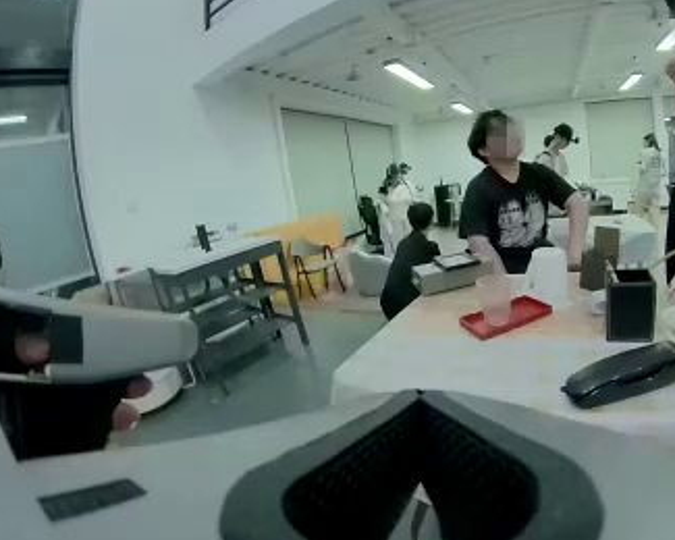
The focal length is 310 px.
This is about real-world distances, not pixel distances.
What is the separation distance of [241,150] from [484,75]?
12.015ft

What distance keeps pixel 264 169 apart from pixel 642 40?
5.095 metres

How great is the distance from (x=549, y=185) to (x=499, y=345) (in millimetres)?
962

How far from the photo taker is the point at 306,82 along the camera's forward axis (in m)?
3.766

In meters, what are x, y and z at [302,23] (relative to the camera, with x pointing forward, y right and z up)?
(1.970, -0.363, 1.788)

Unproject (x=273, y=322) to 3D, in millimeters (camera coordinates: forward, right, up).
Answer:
(2314, -462, -377)

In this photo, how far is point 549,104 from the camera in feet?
12.777

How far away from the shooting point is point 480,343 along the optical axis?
563 millimetres

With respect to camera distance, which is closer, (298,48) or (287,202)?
(298,48)

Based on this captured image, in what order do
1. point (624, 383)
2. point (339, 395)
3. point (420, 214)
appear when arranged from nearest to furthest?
point (624, 383)
point (339, 395)
point (420, 214)

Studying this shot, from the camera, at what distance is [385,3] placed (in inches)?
80.44

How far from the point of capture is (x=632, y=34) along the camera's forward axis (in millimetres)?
2001

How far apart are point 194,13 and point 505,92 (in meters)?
4.643

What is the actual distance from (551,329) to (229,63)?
3.068 m

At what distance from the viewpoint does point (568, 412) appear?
327 millimetres

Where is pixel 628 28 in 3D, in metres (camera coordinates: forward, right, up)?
(1.909, 3.152, 2.769)

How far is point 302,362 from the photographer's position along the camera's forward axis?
2.265 m

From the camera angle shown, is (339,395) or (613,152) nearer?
(339,395)

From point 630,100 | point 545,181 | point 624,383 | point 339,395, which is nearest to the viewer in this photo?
point 624,383

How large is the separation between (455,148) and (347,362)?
198.17 inches

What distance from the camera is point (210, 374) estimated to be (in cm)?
236.0

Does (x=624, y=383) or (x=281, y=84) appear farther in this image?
(x=281, y=84)

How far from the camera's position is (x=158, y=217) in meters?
2.782
